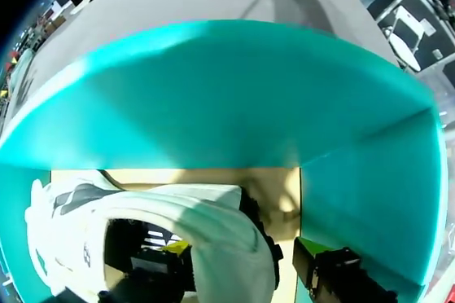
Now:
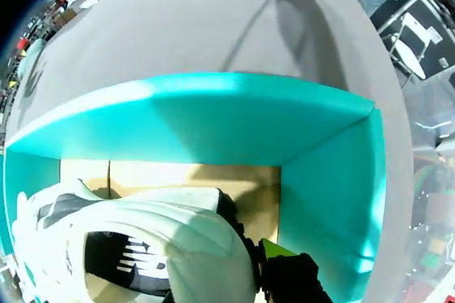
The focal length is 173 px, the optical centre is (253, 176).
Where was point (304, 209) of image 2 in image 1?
[335, 212]
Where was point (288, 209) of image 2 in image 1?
[312, 212]
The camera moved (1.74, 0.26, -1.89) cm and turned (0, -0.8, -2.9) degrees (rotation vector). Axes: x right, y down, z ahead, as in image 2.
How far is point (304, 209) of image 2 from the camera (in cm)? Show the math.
Same point in image 1: (335, 212)
Lens distortion: too large to triangulate
Estimated depth ≈ 12.2 cm
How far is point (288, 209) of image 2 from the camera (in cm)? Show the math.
Same point in image 1: (312, 212)
Lens distortion: small
Corrected for the turn = (312, 212) rotated by (0, 0.8, 2.9) degrees = (313, 215)
Shift in x = 313 - 288 = 25 px
Pixels from centre = 313 - 253 = 60 px
Depth = (focal length × move right - pixels from centre × move ahead) / shift = (173 × 1.74 - 60 × (-1.89)) / 25 = (301.02 - (-113.4)) / 25 = 414.42 / 25 = 16.6 cm
